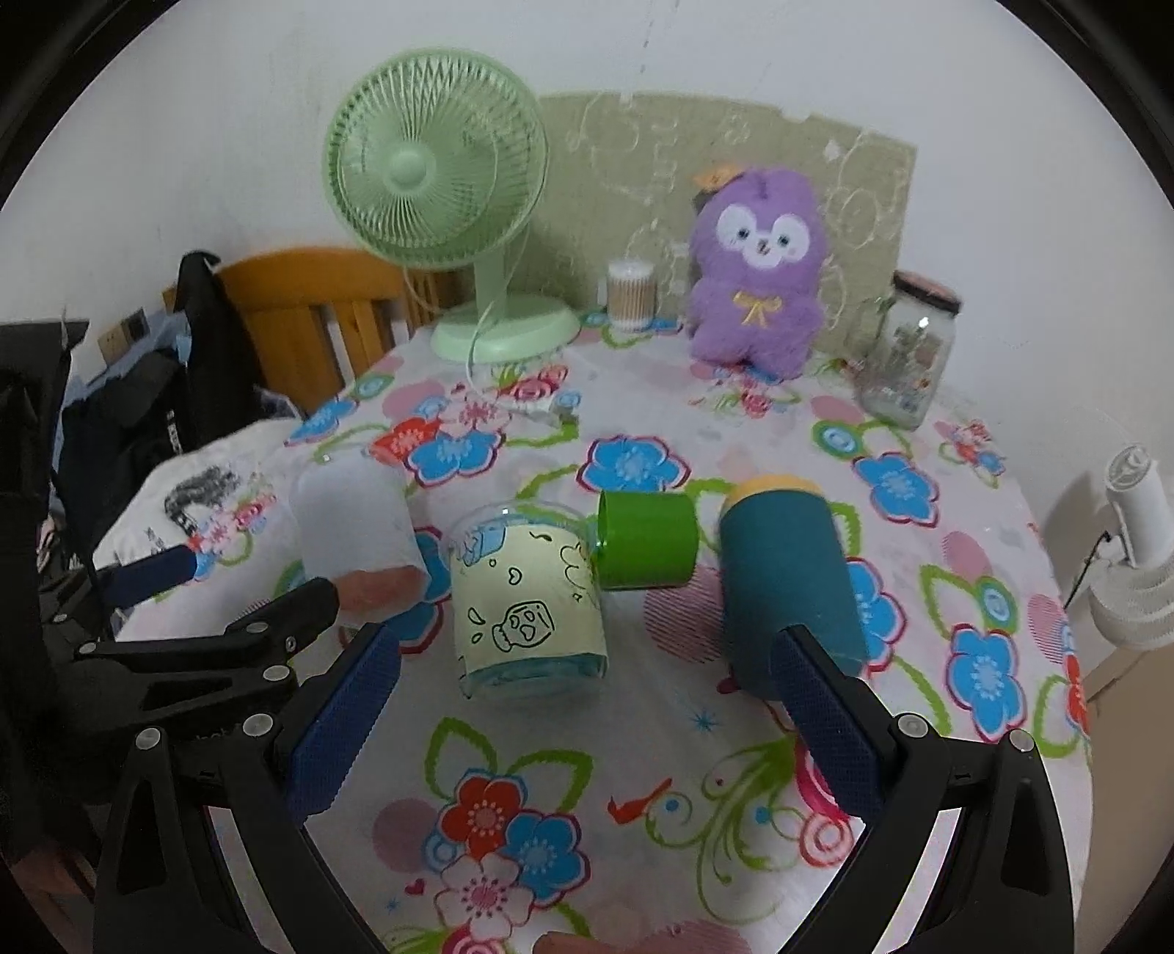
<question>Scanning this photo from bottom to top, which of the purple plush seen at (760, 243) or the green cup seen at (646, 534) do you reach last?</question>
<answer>the purple plush</answer>
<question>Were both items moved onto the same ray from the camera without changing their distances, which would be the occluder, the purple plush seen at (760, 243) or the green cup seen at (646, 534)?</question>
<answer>the green cup</answer>
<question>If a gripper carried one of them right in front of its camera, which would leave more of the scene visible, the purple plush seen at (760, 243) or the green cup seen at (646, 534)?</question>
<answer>the green cup</answer>
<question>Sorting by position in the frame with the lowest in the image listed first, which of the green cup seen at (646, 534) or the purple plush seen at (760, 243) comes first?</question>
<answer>the green cup</answer>
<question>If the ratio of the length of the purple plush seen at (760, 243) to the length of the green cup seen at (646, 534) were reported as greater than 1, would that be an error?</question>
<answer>no</answer>
